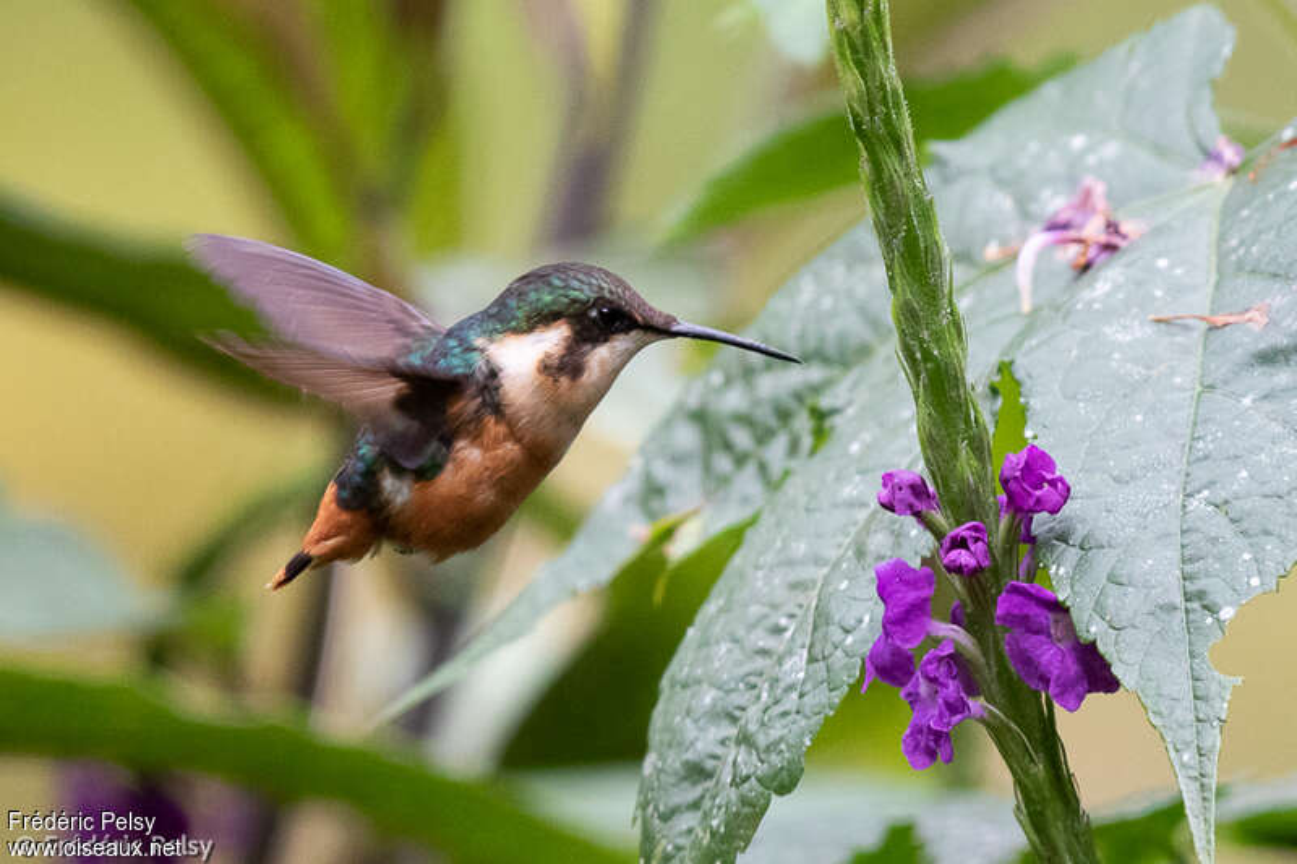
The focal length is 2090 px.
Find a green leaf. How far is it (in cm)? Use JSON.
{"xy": [829, 509], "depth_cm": 23.4}
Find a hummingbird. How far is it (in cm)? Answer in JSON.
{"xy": [440, 389], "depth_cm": 29.8}
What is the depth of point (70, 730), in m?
0.368
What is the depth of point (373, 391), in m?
0.292
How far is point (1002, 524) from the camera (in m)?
0.214
